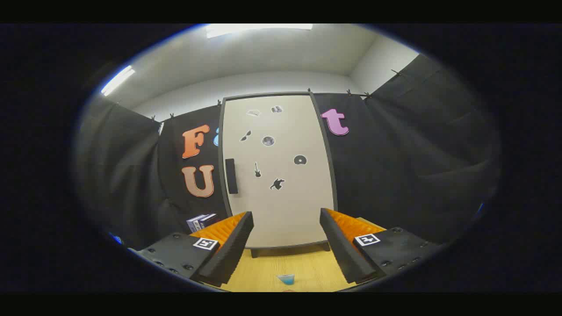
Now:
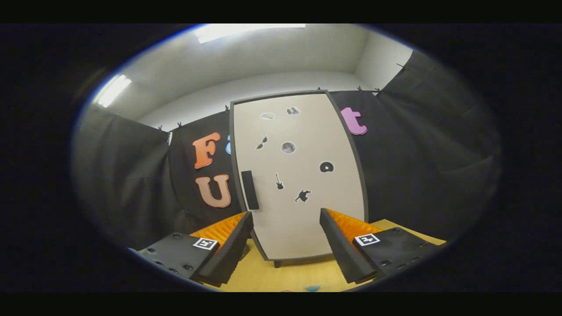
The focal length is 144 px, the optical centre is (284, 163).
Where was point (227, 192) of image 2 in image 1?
[211, 182]
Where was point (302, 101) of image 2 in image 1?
[287, 101]
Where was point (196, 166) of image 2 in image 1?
[183, 155]
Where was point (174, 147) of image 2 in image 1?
[164, 137]
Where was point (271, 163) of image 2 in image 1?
[251, 154]
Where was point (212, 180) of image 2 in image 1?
[197, 170]
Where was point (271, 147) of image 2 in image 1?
[253, 140]
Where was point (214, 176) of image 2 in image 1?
[200, 166]
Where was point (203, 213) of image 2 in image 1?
[187, 202]
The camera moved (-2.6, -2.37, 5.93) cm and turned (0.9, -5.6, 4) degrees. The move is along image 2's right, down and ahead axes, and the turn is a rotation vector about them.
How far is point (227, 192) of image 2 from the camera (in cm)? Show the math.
Same point in image 1: (211, 182)
Lens distortion: too large to triangulate
Depth by eye ≈ 92.3 cm
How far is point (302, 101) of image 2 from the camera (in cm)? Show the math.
Same point in image 1: (287, 101)
Lens distortion: too large to triangulate
Depth by eye ≈ 49.3 cm
